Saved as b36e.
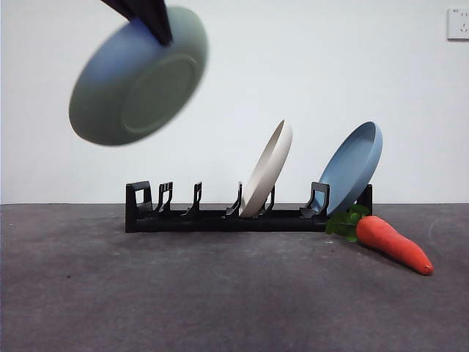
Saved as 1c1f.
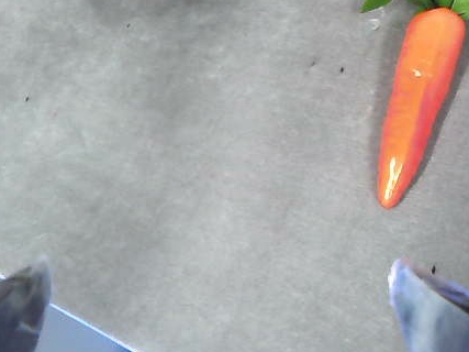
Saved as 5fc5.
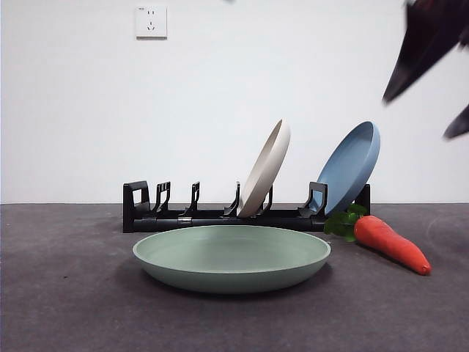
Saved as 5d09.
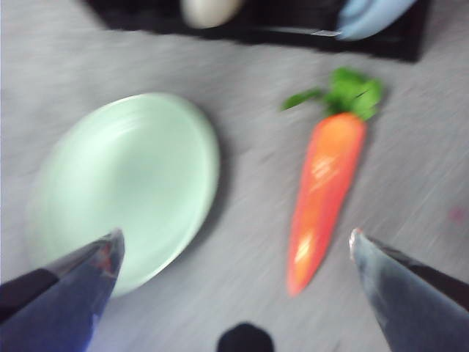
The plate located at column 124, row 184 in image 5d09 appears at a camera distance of 14 in.
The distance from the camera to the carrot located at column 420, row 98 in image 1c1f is 13 in.
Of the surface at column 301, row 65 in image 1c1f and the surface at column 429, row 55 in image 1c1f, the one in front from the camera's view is the surface at column 429, row 55 in image 1c1f.
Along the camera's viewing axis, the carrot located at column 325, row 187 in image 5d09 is 10 in out.
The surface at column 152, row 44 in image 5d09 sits 16 in from the camera.
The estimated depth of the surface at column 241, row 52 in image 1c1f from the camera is 17 in.
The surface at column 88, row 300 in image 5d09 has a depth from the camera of 4 in.
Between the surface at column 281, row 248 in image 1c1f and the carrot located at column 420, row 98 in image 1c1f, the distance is 5 in.
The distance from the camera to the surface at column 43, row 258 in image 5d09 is 14 in.
